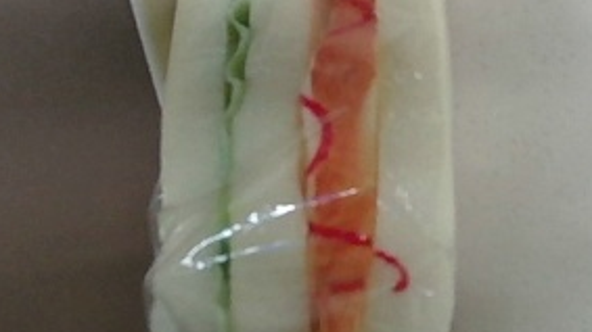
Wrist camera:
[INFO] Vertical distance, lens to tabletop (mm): 178
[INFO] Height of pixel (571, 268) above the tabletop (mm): 0
